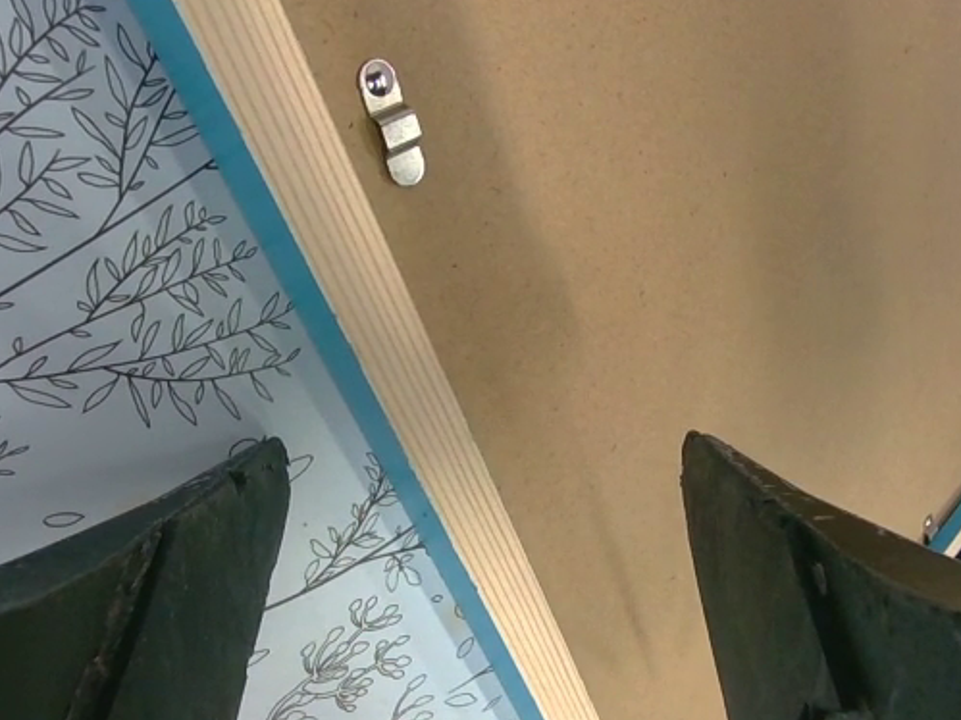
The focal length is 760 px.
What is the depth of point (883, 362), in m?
0.287
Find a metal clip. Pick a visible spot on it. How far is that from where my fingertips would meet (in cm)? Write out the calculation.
Where the fingertips would meet: at (478, 458), depth ~ 14.9 cm
Metal clip: at (397, 124), depth ~ 13.5 cm
Ahead = object depth - fingertip depth = 13.5 - 14.9 = -1.4 cm
Right of the fingertips ~ -1.4 cm
Down from the fingertips ~ -6.1 cm
Straight-line distance = sqrt(ahead**2 + right**2 + down**2) = sqrt((-1.4)**2 + (-1.4)**2 + (-6.1)**2) = 6.4 cm
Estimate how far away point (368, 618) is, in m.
0.179
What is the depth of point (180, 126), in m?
0.125
